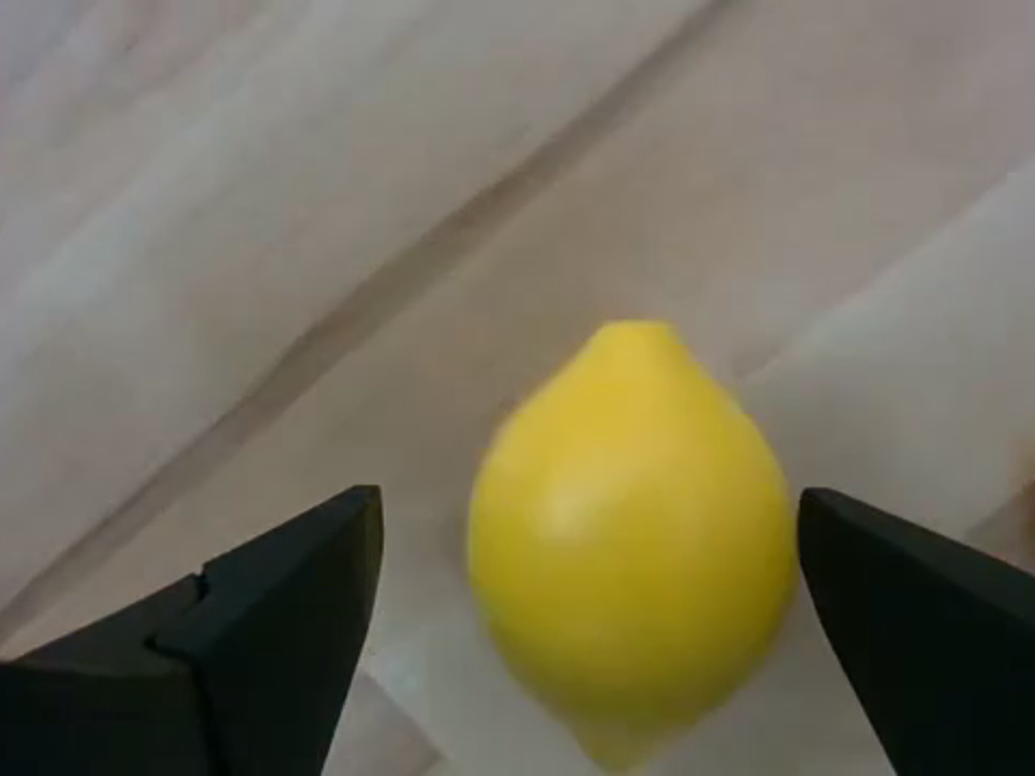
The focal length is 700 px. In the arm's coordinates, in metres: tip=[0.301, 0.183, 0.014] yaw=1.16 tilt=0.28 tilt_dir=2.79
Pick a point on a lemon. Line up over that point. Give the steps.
Lemon: at (630, 537)
Spot straight below the gripper: (594, 517)
Error right in the image ≈ 0.004 m
Error up in the image ≈ 0.002 m
Image right, in the arm's axes = (cos(yaw), sin(yaw)) = (cos(1.16), sin(1.16)) = (0.399, 0.917)
Image up, in the arm's axes = (-sin(yaw), cos(yaw)) = (-0.917, 0.399)
Move = error right × image right + error up × image up = 0.004 × (0.399, 0.917) + 0.002 × (-0.917, 0.399) = (0.000, 0.004) m
Target = tip + move = (0.301, 0.183) + (0.000, 0.004) = (0.301, 0.187) m
Length of the move = √(0.000² + 0.004²) = 0.004 m
Lined up before moving (within 0.02 m)? 0.004 < 0.02, so yes
